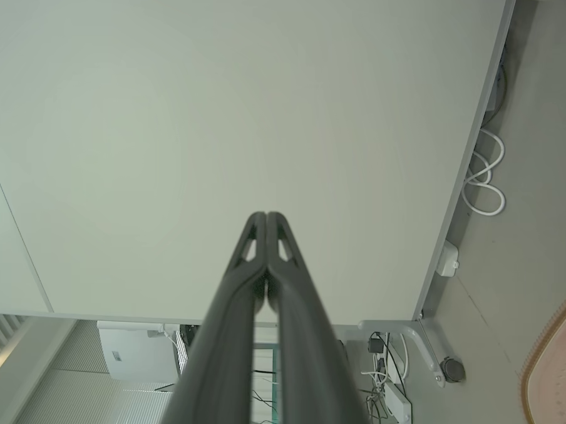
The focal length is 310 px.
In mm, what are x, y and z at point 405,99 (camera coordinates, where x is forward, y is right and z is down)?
(659, 262, -244)

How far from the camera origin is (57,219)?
78.7 cm

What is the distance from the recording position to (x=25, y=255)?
0.85 metres

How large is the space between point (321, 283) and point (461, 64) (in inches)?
25.33

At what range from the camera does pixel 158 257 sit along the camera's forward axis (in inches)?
33.69

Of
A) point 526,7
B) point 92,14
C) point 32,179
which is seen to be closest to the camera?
point 92,14

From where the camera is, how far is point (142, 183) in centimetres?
74.2

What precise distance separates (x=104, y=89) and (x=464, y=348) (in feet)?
3.65

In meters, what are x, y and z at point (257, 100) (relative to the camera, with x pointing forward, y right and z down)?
(0.653, -0.057, -0.241)

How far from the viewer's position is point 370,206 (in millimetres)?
788

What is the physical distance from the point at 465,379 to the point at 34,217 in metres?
1.25

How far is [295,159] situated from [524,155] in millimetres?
484

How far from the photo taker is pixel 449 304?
918 mm

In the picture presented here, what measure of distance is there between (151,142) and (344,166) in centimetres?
45.6

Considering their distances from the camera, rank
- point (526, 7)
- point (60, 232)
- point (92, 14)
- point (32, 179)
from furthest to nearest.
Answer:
point (60, 232) > point (32, 179) > point (526, 7) > point (92, 14)

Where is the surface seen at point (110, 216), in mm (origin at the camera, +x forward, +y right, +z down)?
(787, -458, 12)

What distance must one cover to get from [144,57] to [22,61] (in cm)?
26.4

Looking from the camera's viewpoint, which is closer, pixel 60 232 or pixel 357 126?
pixel 357 126

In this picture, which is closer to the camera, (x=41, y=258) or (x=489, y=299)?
(x=489, y=299)

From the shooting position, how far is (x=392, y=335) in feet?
4.46

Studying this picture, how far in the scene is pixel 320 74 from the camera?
2.070ft

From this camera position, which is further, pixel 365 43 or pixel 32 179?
pixel 32 179

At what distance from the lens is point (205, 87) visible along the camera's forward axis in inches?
25.07
